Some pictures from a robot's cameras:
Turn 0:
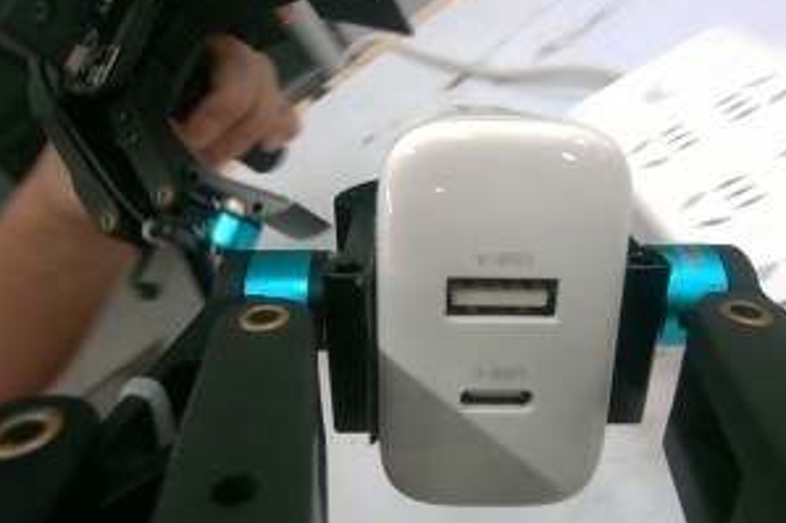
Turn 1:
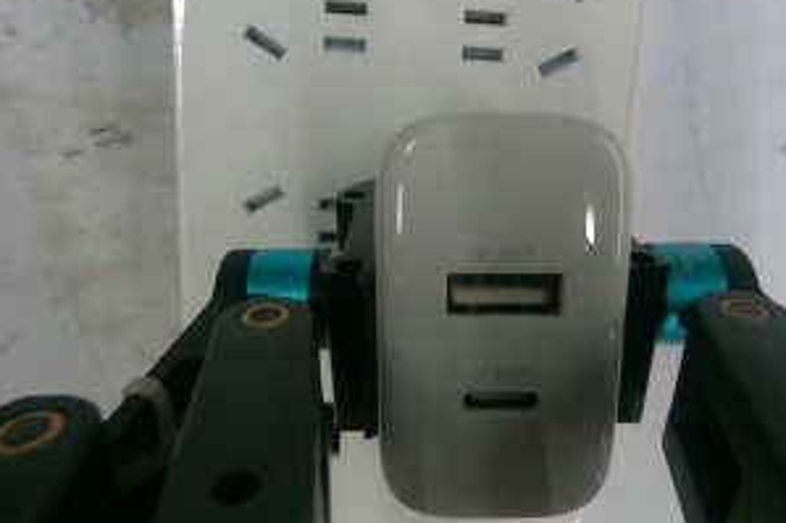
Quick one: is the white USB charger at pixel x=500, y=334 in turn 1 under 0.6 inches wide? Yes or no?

no

